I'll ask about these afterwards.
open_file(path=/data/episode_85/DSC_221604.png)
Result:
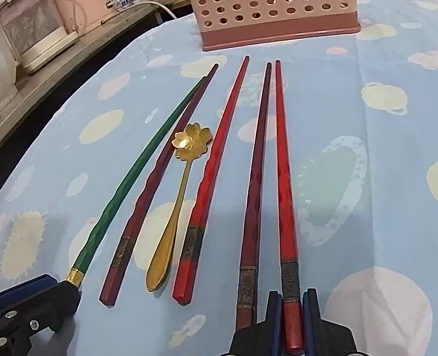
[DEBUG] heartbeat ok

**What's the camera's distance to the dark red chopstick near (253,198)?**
It's 6.5 inches away.

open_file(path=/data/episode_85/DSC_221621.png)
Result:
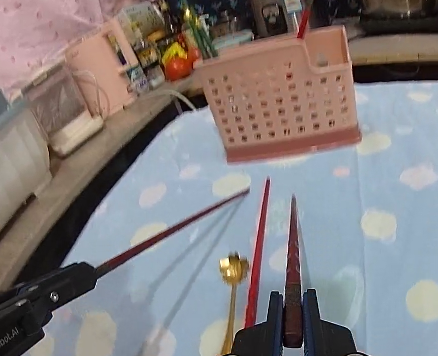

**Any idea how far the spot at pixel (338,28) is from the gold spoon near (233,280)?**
Looks like 12.7 inches.

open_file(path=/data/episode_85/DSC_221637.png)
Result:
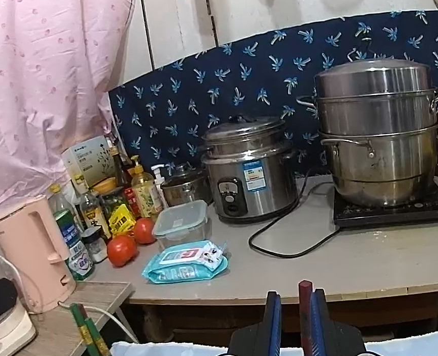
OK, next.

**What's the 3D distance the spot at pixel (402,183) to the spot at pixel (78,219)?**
That's roughly 36.5 inches.

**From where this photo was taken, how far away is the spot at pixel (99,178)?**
Somewhere near 44.9 inches.

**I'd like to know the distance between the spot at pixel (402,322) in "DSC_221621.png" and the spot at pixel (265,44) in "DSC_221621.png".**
Close to 13.9 inches.

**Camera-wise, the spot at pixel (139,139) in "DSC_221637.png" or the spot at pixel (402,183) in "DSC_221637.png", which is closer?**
The spot at pixel (402,183) in "DSC_221637.png", I think.

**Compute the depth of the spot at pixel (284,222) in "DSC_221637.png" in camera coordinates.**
It's 31.6 inches away.

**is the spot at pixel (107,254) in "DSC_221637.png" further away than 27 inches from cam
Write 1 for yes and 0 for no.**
1

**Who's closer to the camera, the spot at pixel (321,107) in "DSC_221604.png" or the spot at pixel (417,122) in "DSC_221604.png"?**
The spot at pixel (417,122) in "DSC_221604.png" is the nearer one.

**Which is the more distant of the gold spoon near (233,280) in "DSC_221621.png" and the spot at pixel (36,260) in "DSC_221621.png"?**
the spot at pixel (36,260) in "DSC_221621.png"

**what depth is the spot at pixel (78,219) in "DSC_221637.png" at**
Looks like 37.3 inches.

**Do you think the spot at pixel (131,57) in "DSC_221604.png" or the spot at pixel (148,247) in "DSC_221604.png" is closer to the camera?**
The spot at pixel (148,247) in "DSC_221604.png".

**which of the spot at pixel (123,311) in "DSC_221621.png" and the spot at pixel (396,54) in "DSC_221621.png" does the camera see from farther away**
My answer is the spot at pixel (396,54) in "DSC_221621.png".

